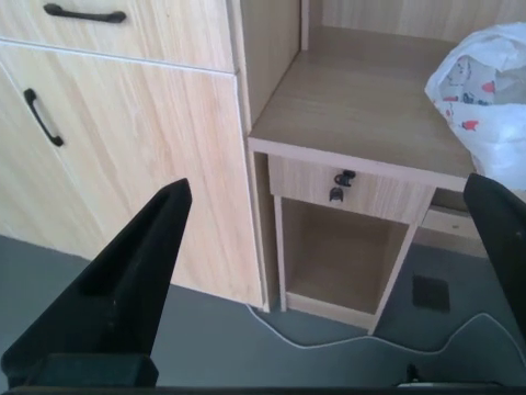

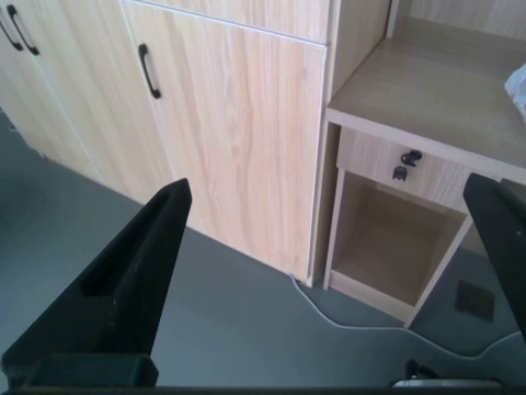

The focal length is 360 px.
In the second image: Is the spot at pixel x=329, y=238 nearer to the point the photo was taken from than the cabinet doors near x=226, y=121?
no
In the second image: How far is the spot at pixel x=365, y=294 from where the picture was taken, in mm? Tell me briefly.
About 1047 mm.
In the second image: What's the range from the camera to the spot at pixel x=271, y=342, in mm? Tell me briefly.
1033 mm from the camera.
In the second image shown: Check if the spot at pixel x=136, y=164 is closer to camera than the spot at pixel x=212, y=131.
no
